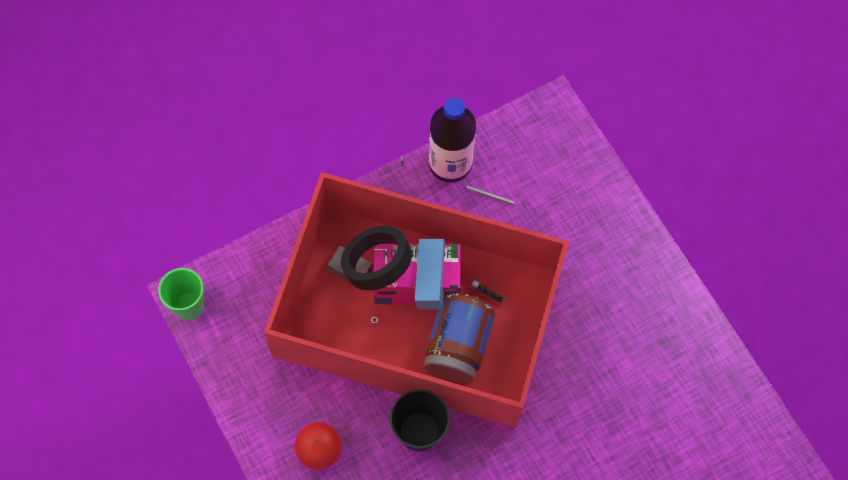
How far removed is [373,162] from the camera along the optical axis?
9.507ft

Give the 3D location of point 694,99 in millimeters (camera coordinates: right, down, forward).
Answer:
(595, -309, 2961)

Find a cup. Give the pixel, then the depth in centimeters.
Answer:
(182,293), 204.4 centimeters

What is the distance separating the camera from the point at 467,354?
76.28 inches

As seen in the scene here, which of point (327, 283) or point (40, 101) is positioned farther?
point (40, 101)

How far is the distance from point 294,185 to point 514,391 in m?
1.027

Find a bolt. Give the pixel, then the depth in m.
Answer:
[484,290], 2.042 m

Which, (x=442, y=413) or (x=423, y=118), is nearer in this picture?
(x=442, y=413)

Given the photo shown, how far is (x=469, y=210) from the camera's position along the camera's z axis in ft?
6.912

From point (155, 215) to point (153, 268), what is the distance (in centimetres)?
11.9

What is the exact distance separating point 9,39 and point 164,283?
1.257m

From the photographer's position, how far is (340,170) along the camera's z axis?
2.890 metres

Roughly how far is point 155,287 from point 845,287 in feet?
4.893

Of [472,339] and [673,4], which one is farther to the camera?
[673,4]

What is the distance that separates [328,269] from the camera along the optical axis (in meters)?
2.058

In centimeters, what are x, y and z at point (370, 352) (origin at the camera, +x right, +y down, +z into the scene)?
(-8.0, 16.9, 201.9)

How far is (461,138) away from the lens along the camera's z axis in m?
1.990

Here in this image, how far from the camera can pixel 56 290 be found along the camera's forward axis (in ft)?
9.137

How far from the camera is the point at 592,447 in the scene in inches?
77.68
